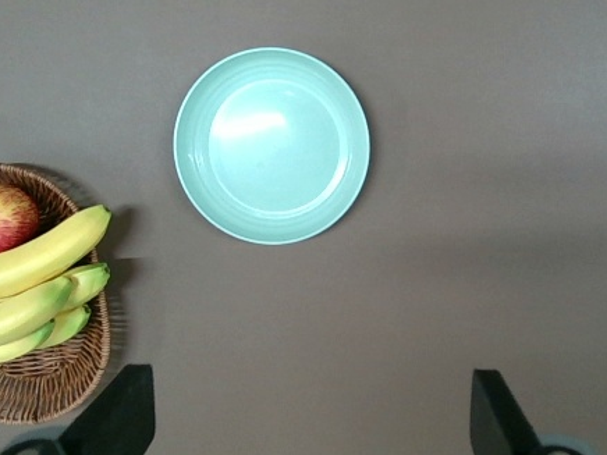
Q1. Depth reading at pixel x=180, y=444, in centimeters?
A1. around 63.7 centimetres

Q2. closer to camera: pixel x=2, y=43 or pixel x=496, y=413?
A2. pixel x=496, y=413

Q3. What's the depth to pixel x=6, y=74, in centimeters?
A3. around 58.0 centimetres

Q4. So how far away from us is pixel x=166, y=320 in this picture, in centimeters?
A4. around 61.2 centimetres

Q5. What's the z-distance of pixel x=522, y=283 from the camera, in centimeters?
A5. around 57.2 centimetres

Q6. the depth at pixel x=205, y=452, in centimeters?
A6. around 63.6 centimetres

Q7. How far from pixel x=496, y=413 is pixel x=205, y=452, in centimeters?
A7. around 57.4 centimetres

